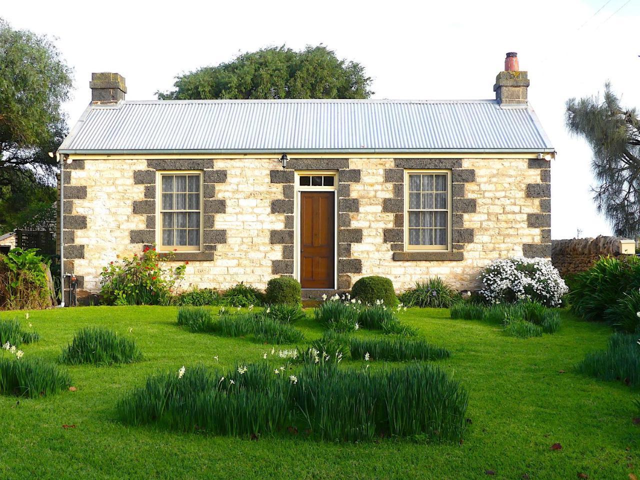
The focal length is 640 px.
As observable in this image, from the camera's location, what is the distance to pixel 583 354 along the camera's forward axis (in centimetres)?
788

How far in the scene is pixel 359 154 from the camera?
1375cm

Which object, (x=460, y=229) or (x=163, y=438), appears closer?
(x=163, y=438)

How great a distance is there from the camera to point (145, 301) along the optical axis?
1323 centimetres

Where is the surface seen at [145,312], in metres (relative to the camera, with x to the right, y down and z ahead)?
(-3.14, 1.30, 11.57)

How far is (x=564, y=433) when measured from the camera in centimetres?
485

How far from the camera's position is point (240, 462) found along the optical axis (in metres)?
4.18

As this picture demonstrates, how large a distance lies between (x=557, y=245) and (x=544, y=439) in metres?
16.5

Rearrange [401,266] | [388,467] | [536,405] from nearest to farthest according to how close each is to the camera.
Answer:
1. [388,467]
2. [536,405]
3. [401,266]

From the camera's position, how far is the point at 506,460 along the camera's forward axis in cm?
429

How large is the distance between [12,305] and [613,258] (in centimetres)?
1172

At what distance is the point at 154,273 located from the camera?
13234 millimetres

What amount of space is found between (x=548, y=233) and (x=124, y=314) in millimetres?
8801

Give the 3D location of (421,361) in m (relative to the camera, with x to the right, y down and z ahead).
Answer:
(1.09, 1.31, 6.96)

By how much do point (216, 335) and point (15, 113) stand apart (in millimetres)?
16694

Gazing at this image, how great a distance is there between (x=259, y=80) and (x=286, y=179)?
16070 millimetres

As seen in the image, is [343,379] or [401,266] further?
[401,266]

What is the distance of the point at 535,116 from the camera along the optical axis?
49.0 ft

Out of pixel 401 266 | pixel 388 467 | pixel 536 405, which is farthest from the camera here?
pixel 401 266

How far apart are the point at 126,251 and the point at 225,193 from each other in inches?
96.8

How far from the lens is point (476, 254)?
13773 mm

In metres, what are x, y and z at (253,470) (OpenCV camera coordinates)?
(-0.42, 1.46, 4.07)

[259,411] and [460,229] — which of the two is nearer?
[259,411]
